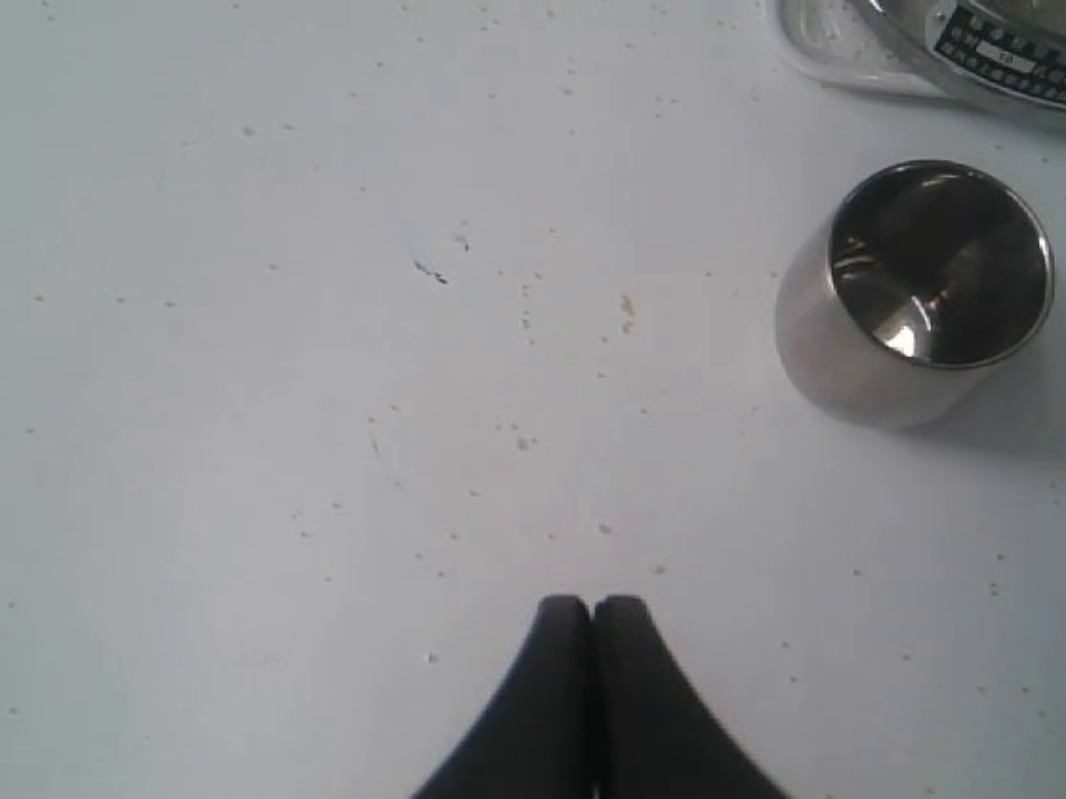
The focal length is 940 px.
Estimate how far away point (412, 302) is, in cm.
34.3
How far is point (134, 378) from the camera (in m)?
0.33
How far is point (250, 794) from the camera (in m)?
0.29
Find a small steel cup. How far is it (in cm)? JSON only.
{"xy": [920, 286], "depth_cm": 33.2}
